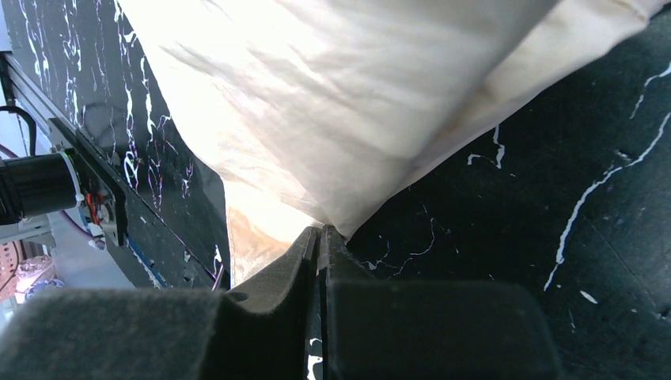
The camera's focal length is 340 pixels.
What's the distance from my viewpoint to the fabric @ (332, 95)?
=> 12.8 centimetres.
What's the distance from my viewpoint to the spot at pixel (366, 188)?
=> 13.2 centimetres.
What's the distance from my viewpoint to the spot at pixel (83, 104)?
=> 33.2 centimetres.
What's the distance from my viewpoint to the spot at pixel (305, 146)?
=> 14.4 centimetres.
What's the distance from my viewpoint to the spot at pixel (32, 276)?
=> 69.0 centimetres.
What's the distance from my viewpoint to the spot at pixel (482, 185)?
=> 10.6 centimetres.
